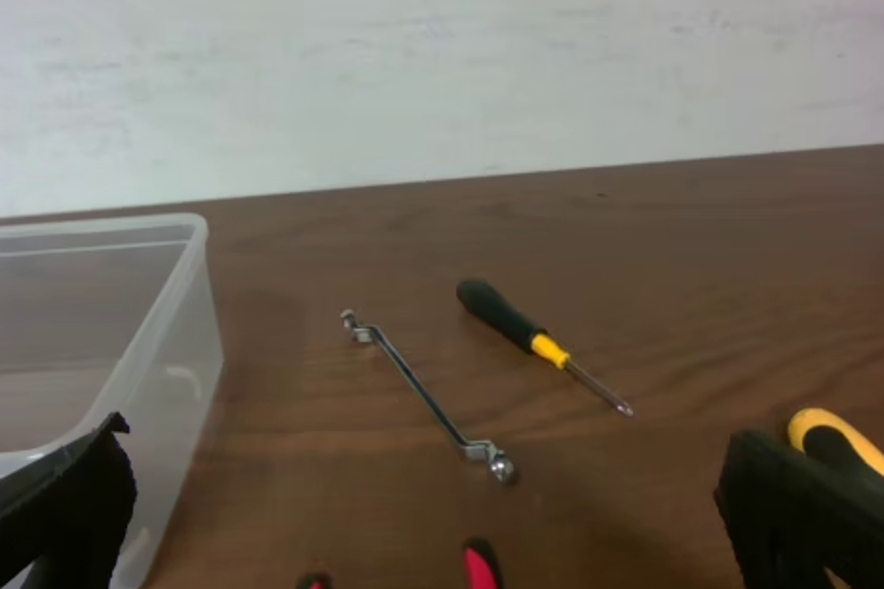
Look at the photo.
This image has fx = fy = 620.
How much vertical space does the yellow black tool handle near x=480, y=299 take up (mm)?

about 16 mm

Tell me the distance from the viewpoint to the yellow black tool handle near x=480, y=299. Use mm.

about 415 mm

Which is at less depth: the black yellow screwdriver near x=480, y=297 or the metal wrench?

the metal wrench

